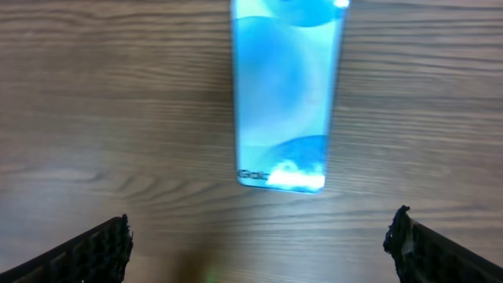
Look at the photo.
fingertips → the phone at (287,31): 0.137 m.
